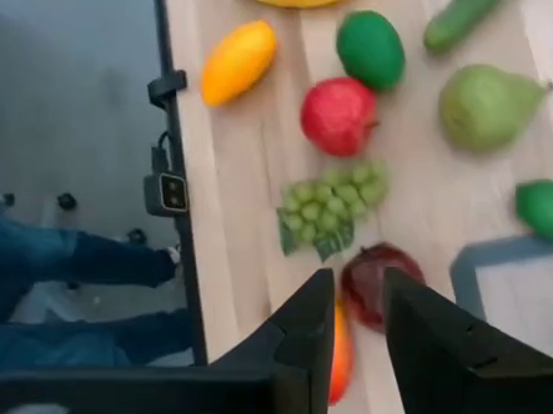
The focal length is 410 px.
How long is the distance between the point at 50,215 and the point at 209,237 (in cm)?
144.9

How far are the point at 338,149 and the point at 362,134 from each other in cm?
2.8

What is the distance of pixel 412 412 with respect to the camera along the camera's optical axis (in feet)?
0.254

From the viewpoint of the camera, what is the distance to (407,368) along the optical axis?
81mm

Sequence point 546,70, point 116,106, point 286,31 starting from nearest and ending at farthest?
point 546,70
point 286,31
point 116,106

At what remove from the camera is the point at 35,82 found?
6.290 ft

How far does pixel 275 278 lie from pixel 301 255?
0.137ft

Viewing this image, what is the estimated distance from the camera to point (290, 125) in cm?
48.4

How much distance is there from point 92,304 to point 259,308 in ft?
4.431

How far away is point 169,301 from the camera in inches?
58.44

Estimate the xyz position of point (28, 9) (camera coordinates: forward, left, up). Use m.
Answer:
(2.001, 1.145, 0.919)

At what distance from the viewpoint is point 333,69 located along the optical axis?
0.471m

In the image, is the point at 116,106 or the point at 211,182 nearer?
the point at 211,182

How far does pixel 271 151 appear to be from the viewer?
490 mm

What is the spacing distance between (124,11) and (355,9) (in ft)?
5.212

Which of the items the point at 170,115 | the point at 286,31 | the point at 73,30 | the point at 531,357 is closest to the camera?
the point at 531,357

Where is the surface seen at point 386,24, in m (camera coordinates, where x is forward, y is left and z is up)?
(0.398, -0.111, 0.184)

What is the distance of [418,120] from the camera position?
425 mm

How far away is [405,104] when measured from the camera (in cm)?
43.3

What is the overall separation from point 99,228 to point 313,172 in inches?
55.45

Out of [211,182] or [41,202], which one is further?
[41,202]

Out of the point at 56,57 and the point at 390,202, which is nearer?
the point at 390,202

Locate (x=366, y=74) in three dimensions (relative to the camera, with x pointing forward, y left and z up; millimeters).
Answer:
(405, -92, 135)
